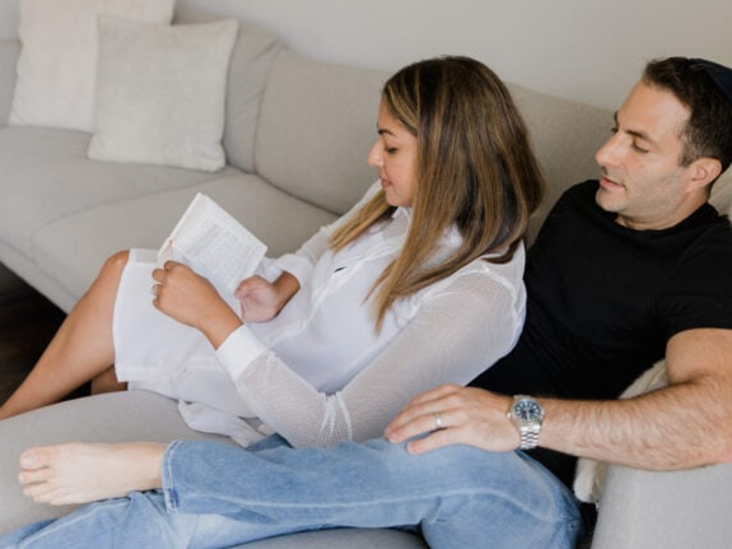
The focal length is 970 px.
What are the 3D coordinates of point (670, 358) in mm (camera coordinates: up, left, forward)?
(-119, -431, 1362)

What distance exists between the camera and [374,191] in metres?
2.04

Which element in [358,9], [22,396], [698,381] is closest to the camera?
[698,381]

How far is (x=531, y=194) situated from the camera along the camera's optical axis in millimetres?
1585

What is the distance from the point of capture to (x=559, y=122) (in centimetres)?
198

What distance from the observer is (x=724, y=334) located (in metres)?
1.34

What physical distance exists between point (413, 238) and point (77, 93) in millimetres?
1886

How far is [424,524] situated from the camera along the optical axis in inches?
54.8

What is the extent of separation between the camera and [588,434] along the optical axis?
1.31 meters

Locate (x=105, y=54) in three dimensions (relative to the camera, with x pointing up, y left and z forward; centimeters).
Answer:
(66, 78, 291)

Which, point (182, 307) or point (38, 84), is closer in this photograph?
point (182, 307)

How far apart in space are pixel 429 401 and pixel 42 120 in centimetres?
225

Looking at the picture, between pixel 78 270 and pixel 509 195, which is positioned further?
pixel 78 270

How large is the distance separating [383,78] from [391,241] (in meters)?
0.91

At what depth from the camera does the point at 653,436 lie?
1.28m

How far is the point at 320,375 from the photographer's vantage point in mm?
1677

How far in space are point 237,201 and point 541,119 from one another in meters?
0.97

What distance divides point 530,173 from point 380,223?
0.32 meters

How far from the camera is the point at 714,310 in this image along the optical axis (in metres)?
1.37

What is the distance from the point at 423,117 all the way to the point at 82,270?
3.67 feet

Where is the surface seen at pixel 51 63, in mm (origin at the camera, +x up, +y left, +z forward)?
(674, 1002, 3106)

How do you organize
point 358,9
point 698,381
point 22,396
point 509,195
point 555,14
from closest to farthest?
point 698,381, point 509,195, point 22,396, point 555,14, point 358,9

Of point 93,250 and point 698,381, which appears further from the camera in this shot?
point 93,250
